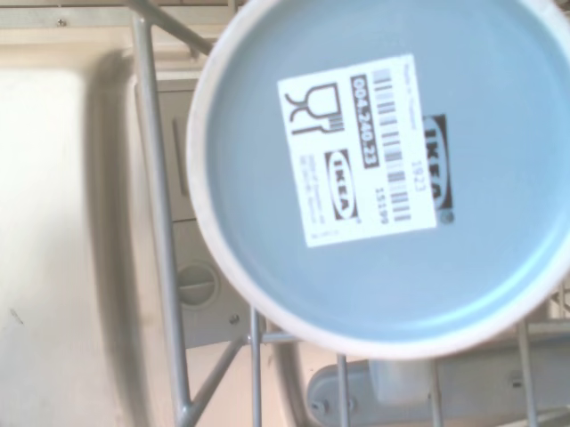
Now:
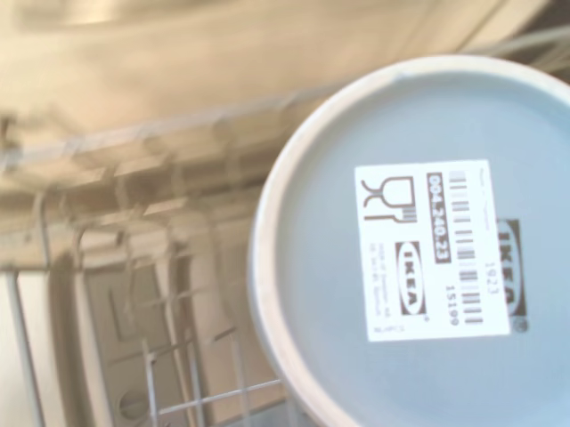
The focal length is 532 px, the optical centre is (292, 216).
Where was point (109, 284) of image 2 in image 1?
[174, 115]
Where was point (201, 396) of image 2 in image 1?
hidden
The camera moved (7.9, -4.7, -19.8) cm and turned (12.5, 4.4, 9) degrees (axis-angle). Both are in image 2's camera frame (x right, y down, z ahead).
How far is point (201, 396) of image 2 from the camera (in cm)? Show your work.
Match in image 1: hidden, so can't triangulate
Depth by eye ≈ 60.9 cm
